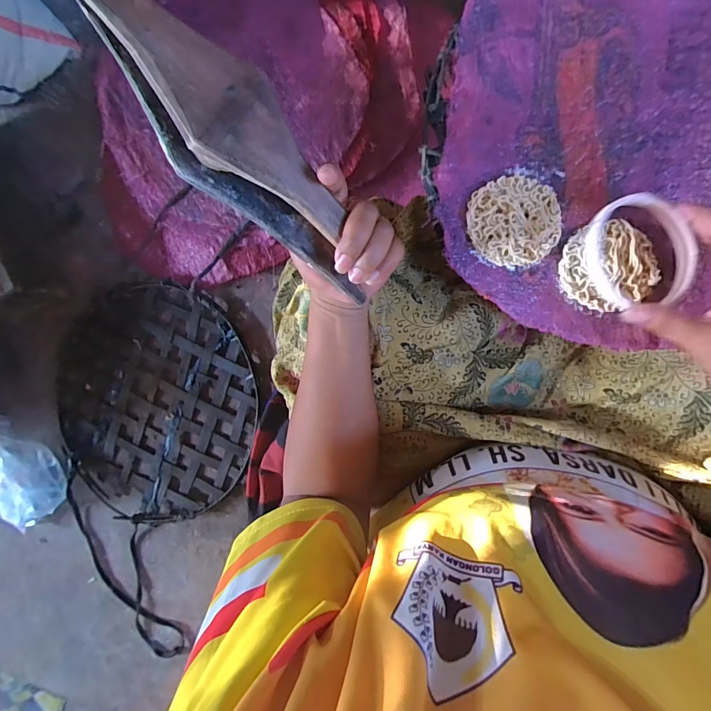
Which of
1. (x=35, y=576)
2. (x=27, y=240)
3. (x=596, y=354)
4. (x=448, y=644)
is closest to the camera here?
(x=448, y=644)

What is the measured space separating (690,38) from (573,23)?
3.62 inches

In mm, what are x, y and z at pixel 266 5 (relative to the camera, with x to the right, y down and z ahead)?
(-121, -476, 539)

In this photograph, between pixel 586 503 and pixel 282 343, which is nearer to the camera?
pixel 586 503

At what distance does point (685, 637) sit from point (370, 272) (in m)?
0.266

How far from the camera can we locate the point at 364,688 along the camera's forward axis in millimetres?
175

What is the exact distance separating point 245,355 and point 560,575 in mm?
488

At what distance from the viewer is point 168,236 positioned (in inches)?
23.99

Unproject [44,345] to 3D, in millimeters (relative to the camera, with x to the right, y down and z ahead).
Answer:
(-485, -15, 618)

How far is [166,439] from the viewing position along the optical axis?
64.7 centimetres

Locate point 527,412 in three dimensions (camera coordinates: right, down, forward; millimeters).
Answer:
(183, 60, 423)

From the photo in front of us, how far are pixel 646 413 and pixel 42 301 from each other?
30.47 inches

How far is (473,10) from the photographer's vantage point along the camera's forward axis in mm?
342

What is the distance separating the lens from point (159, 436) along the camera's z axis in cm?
64.7

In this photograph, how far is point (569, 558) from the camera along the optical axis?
0.774ft

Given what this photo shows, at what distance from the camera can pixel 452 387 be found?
38.9 centimetres

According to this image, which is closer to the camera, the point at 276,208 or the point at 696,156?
the point at 276,208

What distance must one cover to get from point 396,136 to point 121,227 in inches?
17.31

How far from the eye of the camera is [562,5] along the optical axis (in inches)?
13.13

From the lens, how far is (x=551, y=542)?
9.62 inches

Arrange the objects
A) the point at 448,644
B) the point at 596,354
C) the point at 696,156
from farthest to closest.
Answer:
the point at 596,354, the point at 696,156, the point at 448,644

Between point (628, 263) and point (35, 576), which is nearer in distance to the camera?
point (628, 263)

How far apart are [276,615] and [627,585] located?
0.642 ft
